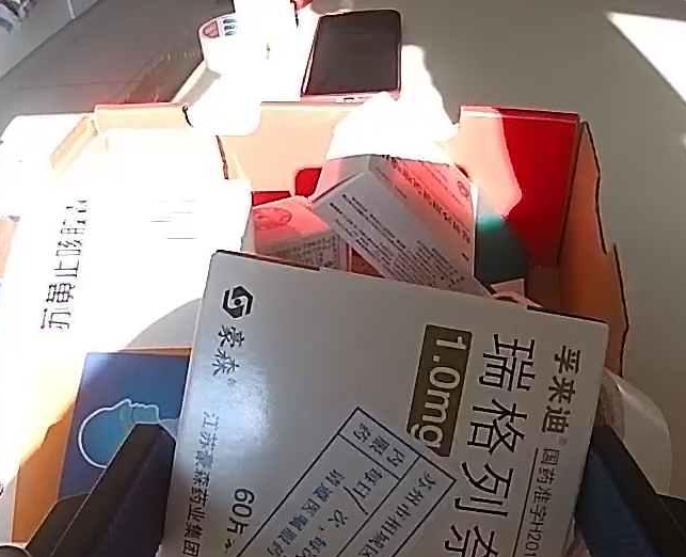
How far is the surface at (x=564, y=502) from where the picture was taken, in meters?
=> I'd estimate 0.101 m.
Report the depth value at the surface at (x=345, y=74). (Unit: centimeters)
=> Depth: 48.8 cm.
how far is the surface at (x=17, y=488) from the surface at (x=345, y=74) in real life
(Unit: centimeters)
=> Best guess: 41.8 cm.
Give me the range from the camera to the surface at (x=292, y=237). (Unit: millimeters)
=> 251 mm, roughly.
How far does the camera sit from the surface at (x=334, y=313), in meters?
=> I'd estimate 0.110 m.
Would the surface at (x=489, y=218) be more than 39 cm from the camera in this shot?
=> No
